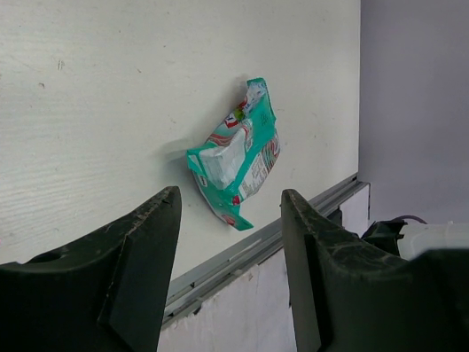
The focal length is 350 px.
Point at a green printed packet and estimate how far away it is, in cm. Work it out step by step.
Location: (232, 164)
Edge pixels: (212, 209), (260, 78)
Size in the image = √((260 - 212)² + (209 - 78)²) = 140 px
True size ≈ 15.5 cm
Depth = focal length × true size / size in the image = 350 × 15.5 / 140 = 38.8 cm
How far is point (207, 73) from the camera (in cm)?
36.2
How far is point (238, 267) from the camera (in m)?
0.436
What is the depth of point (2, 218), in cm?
21.7
